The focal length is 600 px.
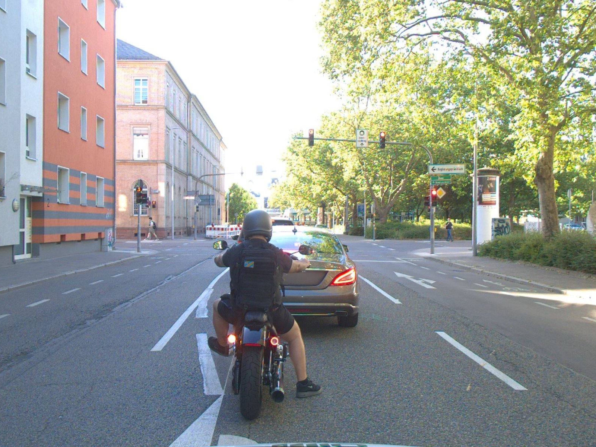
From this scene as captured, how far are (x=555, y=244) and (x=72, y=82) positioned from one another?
19.3 m

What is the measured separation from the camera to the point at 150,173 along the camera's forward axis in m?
47.9

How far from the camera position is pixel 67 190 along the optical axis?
24322mm

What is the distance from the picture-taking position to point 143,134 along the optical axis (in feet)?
158

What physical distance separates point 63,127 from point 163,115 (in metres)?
24.1

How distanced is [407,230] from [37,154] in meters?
37.7

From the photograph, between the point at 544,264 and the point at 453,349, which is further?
the point at 544,264

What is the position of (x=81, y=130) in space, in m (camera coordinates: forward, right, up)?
(25.68, -9.32, 3.83)

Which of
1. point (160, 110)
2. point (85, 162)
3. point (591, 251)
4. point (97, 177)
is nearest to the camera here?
point (591, 251)

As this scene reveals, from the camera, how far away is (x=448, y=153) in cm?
4964

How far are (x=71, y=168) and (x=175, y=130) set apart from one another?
29.4m

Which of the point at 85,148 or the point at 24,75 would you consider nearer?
the point at 24,75

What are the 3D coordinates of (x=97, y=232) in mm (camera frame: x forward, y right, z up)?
(28075, -9401, -385)

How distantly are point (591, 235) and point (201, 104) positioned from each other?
51986mm

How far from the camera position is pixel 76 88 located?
25085mm

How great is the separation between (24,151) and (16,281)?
6654 mm

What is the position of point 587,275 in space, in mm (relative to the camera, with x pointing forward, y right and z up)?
(16939, 8070, -1387)

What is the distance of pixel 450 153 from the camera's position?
163 feet

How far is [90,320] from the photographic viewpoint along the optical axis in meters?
9.60

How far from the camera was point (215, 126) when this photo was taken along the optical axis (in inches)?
3115

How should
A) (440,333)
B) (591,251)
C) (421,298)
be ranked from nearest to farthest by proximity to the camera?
(440,333), (421,298), (591,251)

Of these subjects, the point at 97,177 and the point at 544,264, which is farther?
the point at 97,177

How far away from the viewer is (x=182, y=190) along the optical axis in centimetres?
5716
